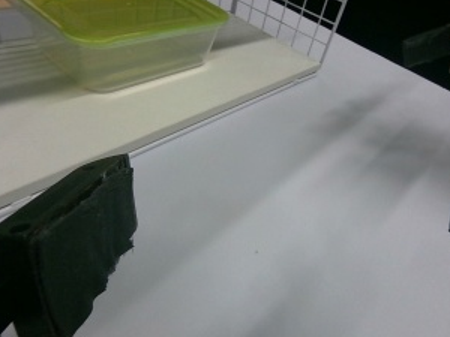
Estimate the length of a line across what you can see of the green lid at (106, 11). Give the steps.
Actual size ≈ 14.8 cm
Opposite edges: (36, 11), (224, 11)
Size in the image = 224 - 36 = 188 px
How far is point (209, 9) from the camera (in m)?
0.299
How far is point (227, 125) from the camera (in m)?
0.286
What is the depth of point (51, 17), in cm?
21.1
